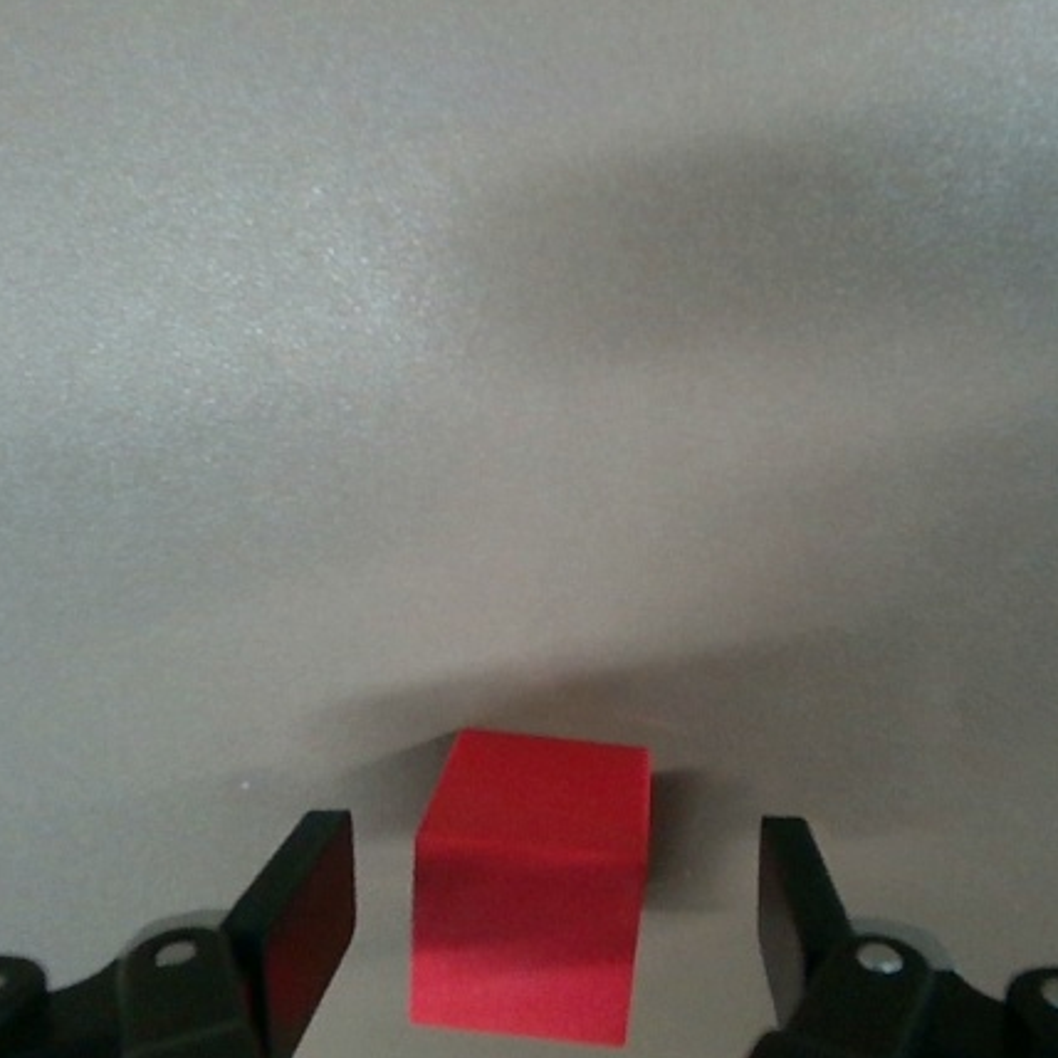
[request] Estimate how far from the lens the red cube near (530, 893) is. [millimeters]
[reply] Approximately 146mm
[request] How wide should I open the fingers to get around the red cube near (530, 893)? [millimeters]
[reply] Approximately 35mm
